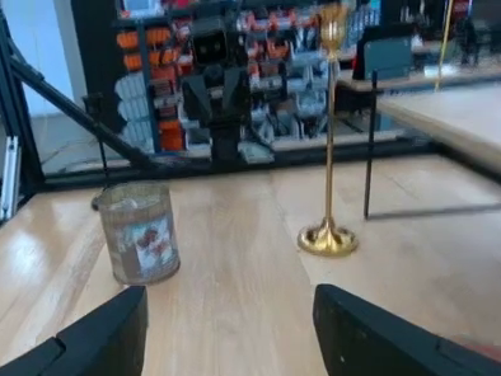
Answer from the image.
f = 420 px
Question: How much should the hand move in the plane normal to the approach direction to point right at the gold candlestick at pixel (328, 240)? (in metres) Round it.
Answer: 0.14 m right; 0.12 m down

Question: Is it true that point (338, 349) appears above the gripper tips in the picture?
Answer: no

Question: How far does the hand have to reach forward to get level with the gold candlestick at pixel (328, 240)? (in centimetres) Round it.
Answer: 33 cm

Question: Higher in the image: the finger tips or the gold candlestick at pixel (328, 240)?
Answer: the gold candlestick at pixel (328, 240)

